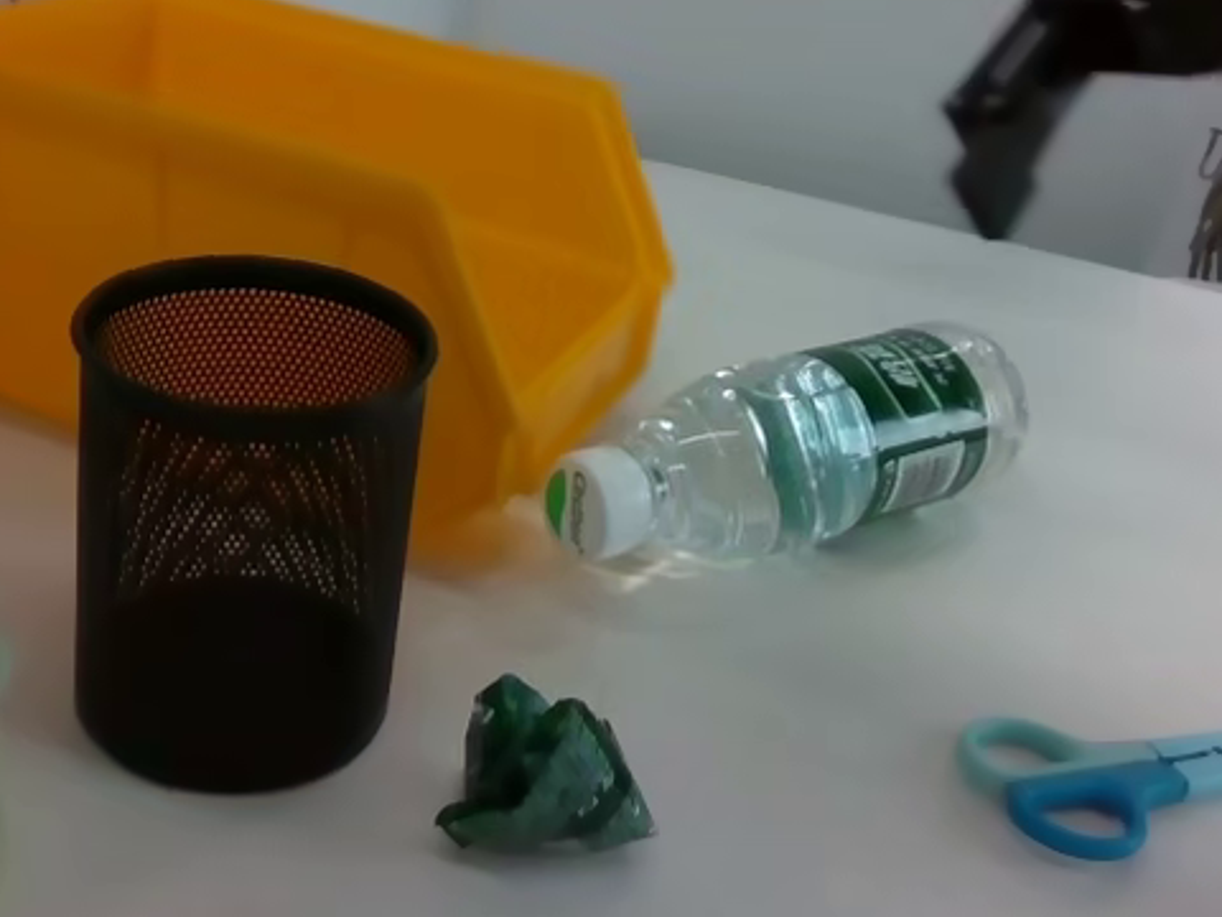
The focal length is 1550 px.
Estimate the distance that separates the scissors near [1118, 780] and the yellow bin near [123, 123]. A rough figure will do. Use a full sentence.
The straight-line distance between the scissors near [1118, 780] and the yellow bin near [123, 123] is 0.32 meters.
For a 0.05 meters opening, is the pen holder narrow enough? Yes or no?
No.
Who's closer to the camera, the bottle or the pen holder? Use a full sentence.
Of the bottle and the pen holder, the one in front from the camera's view is the pen holder.
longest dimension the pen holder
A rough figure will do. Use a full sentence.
The physical length of the pen holder comes to roughly 0.13 meters.
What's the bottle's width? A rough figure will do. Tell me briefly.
The width across the bottle works out to 0.06 meters.
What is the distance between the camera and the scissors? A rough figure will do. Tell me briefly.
The depth of the scissors is 0.40 meters.
